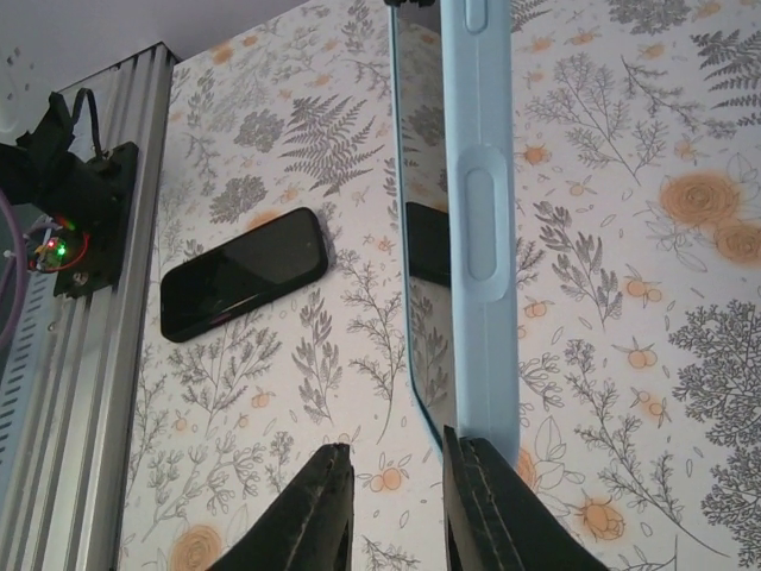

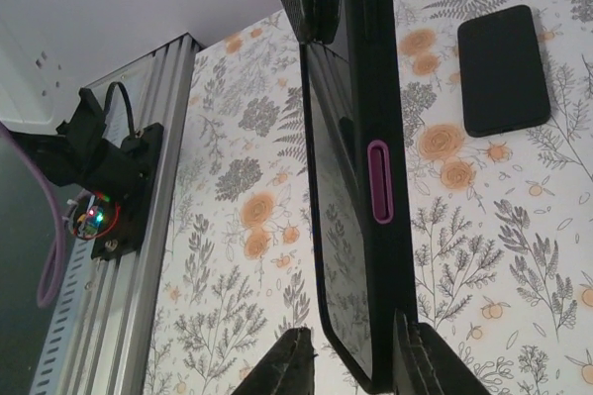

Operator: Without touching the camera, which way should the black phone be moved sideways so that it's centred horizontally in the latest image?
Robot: Left.
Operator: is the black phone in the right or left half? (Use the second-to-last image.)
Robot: Left.
